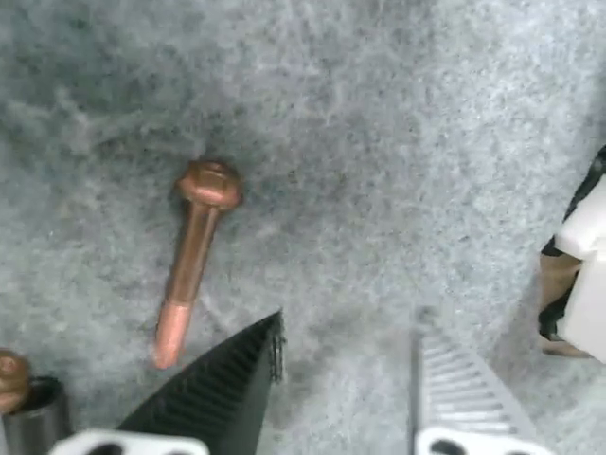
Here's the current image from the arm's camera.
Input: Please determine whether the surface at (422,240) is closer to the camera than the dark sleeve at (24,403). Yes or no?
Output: No
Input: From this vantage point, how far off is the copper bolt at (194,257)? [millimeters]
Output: I'd estimate 137 millimeters.
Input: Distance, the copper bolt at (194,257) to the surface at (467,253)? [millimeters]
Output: Roughly 116 millimeters.
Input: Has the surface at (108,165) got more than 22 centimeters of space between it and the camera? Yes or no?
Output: No
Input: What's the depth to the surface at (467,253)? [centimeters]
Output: Close to 18.4 centimeters.
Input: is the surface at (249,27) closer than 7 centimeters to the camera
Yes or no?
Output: No
